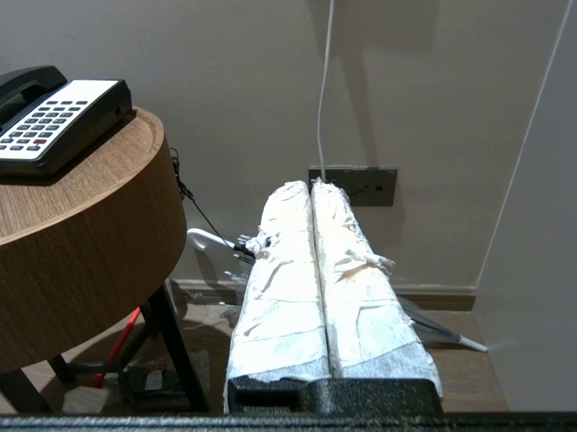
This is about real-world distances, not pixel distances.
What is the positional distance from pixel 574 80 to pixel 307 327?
27.02 inches

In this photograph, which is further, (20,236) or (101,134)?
(101,134)

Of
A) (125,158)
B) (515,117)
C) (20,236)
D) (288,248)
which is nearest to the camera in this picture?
(288,248)

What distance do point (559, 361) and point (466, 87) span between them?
1.535 feet

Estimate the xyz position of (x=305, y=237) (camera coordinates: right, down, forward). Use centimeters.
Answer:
(0.4, 0.5, 9.3)

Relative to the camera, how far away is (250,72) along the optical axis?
2.207 feet

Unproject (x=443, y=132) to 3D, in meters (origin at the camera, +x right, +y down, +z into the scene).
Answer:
(0.286, -0.153, 0.721)

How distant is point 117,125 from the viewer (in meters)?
0.540

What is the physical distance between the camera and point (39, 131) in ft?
1.466

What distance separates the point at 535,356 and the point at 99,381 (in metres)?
0.893

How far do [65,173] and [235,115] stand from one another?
353 millimetres

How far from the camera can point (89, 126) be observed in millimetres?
476

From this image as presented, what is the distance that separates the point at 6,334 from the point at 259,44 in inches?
21.23

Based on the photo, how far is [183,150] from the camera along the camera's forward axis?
0.777 m

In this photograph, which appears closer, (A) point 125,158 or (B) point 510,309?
(A) point 125,158

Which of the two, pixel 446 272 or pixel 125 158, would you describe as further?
pixel 446 272

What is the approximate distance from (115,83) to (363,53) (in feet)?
1.289

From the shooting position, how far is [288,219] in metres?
0.098

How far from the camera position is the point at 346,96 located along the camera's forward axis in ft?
2.268

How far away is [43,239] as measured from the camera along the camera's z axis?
0.347m

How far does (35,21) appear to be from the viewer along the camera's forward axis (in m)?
0.637

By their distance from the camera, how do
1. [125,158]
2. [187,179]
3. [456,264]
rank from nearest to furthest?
[125,158] → [187,179] → [456,264]

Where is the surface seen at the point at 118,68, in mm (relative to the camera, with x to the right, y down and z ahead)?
(-302, -263, 678)
